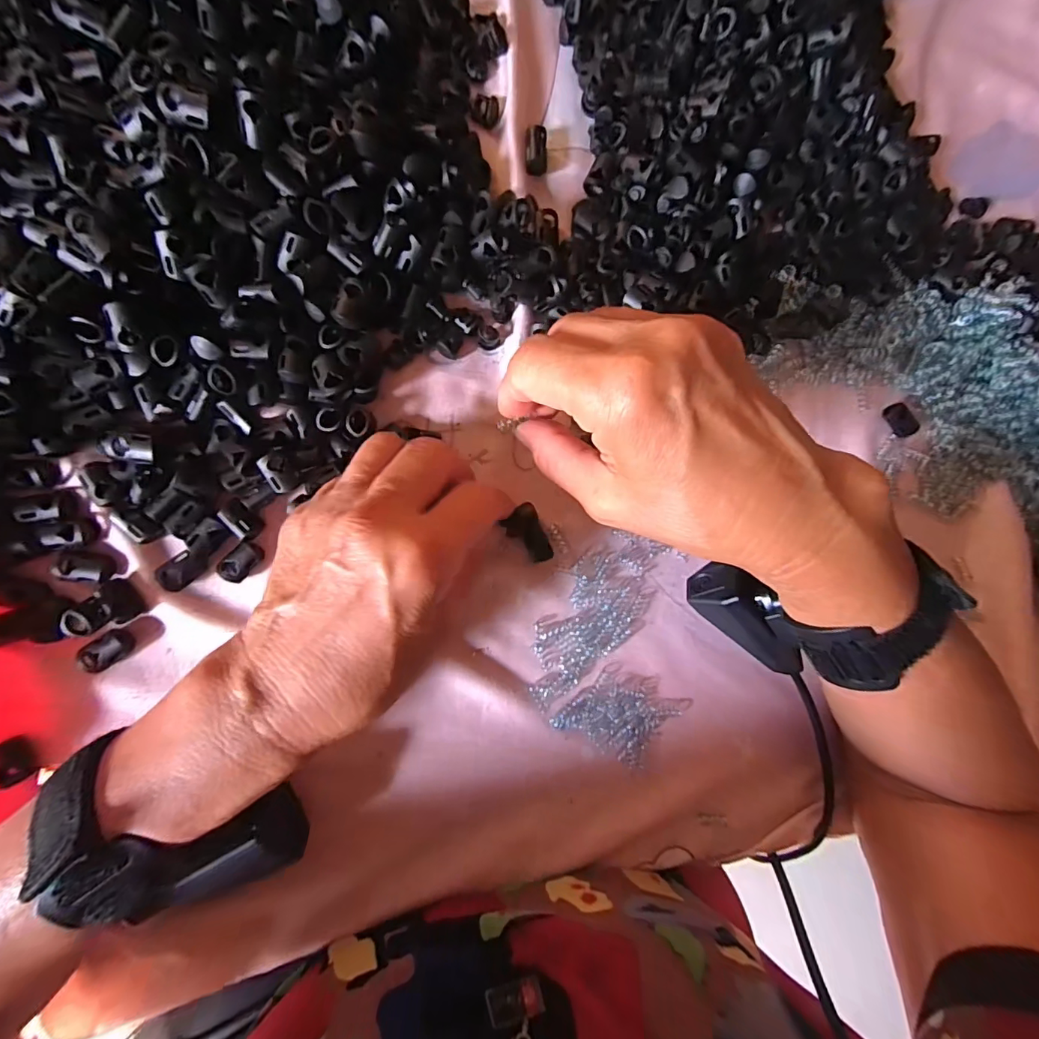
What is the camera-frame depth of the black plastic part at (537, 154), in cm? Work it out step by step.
Opposite edges: (536, 124), (536, 177)
Real size across the view ≈ 2.8 cm
Size in pixels = 177 − 124 = 53 px
Focal length ≈ 480 px
Depth = focal length × real size ÷ size in pixels = 480 × 2.8 ÷ 53 = 25.4 cm
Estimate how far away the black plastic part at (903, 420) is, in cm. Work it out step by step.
Opposite edges: (890, 404), (911, 436)
Real size across the view ≈ 2.3 cm
Size in pixels = √((911 − 890)² + (436 − 404)²) = 38 px
Depth = focal length × real size ÷ size in pixels = 480 × 2.3 ÷ 38 = 29.1 cm
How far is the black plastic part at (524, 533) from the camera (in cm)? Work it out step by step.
Opposite edges: (515, 507), (550, 560)
Real size across the view ≈ 3.4 cm
Size in pixels = √((550 − 515)² + (560 − 507)²) = 64 px
Depth = focal length × real size ÷ size in pixels = 480 × 3.4 ÷ 64 = 25.5 cm
